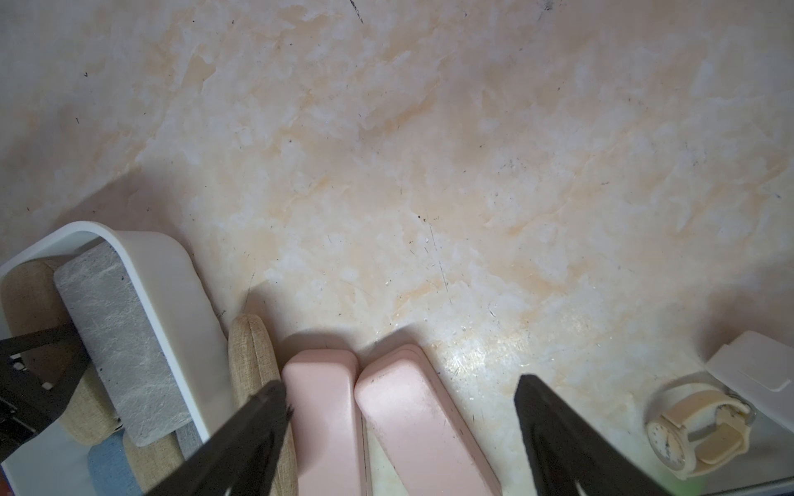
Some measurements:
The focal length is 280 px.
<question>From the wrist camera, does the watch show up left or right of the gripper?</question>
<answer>Right.</answer>
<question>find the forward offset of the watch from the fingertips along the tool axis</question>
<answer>Approx. 5.6 cm.</answer>
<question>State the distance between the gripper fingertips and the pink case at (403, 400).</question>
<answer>Approx. 16.3 cm.</answer>
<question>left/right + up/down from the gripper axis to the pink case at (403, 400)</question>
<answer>Right: 0.3 cm; down: 13.2 cm.</answer>
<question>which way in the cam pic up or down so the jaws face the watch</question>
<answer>Down.</answer>
